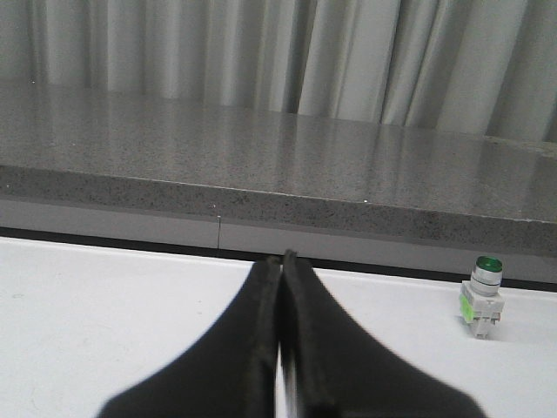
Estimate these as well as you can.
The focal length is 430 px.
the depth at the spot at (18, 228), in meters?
Around 0.545 metres.
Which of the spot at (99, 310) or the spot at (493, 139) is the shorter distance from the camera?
Pretty sure it's the spot at (99, 310).
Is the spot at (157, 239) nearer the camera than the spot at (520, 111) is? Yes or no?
Yes
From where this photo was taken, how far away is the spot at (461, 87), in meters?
Maybe 1.147 metres.
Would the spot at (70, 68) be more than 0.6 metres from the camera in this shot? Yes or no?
Yes
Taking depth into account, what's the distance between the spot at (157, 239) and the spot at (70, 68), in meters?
It's about 0.789 metres.
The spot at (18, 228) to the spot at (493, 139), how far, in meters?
They're about 1.027 metres apart.
